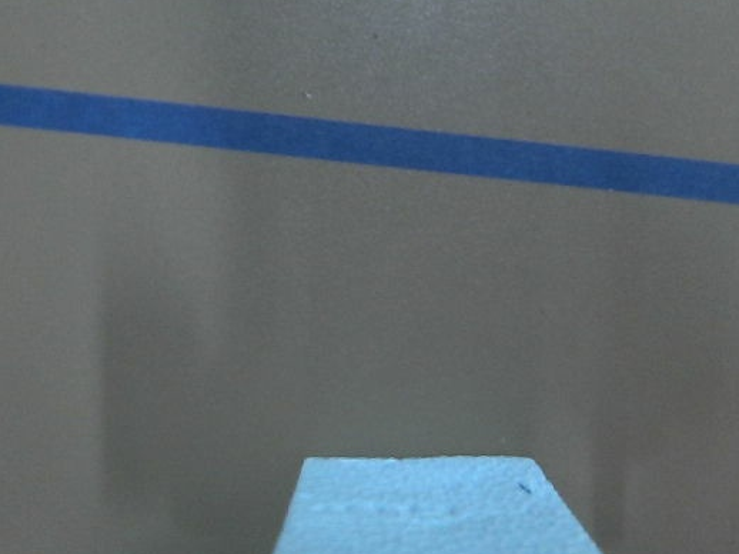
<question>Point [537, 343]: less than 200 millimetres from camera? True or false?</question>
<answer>true</answer>
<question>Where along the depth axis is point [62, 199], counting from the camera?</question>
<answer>167 millimetres</answer>
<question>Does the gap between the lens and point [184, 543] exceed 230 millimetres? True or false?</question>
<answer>false</answer>
